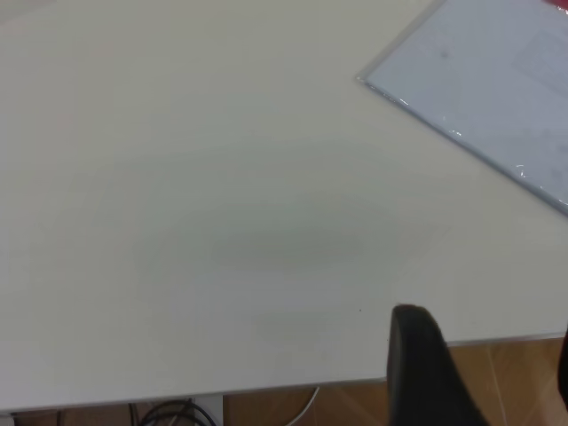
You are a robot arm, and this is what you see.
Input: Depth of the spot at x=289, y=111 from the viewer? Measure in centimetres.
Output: 56.3
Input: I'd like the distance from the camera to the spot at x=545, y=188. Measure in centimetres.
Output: 51.3
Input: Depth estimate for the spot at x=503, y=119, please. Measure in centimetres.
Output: 54.8
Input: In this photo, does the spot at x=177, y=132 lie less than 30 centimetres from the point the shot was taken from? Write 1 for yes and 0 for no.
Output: 0
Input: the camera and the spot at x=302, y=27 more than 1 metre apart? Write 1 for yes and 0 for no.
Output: 0
